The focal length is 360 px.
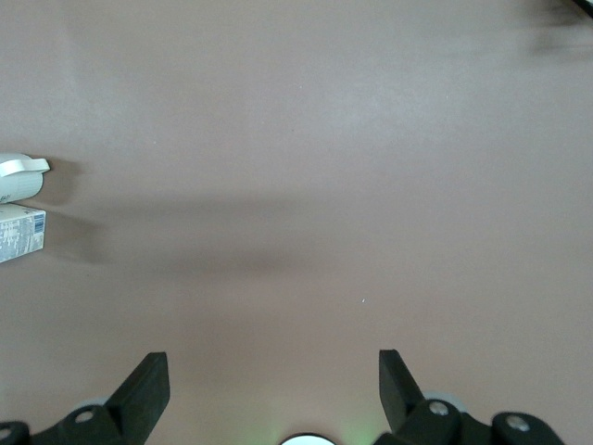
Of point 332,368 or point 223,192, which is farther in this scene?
point 332,368

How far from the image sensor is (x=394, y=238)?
60.4cm

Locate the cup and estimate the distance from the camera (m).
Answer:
[18,177], 0.561 m

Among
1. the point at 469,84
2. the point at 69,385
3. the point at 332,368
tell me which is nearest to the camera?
the point at 469,84

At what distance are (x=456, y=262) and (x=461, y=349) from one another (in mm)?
165

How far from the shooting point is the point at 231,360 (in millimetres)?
672

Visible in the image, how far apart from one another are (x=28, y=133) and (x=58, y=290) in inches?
11.19

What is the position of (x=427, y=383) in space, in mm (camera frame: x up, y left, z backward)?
(-294, -238, -658)

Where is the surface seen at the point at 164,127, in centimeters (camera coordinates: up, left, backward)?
(15.9, 22.2, -58.9)

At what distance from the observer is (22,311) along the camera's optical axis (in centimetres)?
67.8

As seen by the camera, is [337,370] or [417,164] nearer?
[417,164]

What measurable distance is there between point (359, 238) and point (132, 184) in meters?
0.401

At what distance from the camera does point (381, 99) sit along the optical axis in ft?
1.829

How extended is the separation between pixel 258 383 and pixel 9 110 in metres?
0.646

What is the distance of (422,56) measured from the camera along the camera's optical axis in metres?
0.540

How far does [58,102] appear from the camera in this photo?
0.589 metres

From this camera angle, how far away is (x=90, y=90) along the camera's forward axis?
0.582 metres

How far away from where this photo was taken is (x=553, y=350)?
62.7 cm

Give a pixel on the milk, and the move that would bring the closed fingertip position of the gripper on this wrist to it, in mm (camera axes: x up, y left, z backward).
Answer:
[20,233], offset (45, 448, -422)
